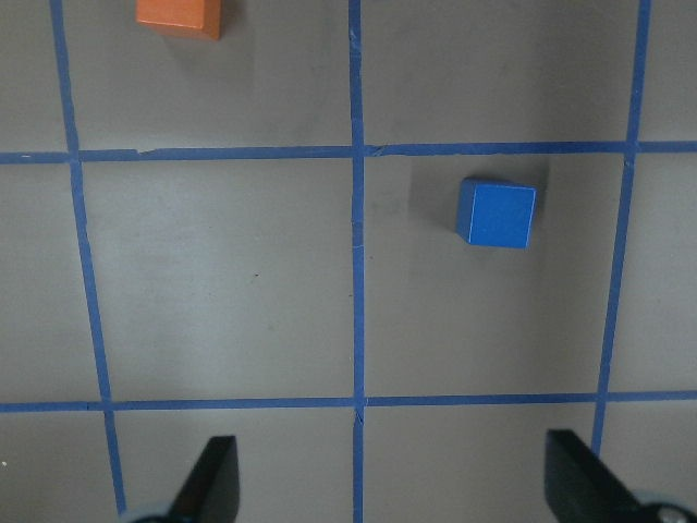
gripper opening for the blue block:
2.3 in
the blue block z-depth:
15.9 in
